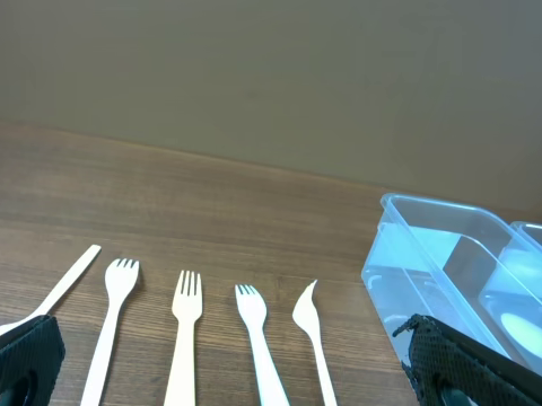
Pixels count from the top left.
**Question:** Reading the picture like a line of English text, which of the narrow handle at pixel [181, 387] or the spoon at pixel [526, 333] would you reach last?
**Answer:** the spoon

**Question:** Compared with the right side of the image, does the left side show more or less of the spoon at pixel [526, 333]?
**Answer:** less

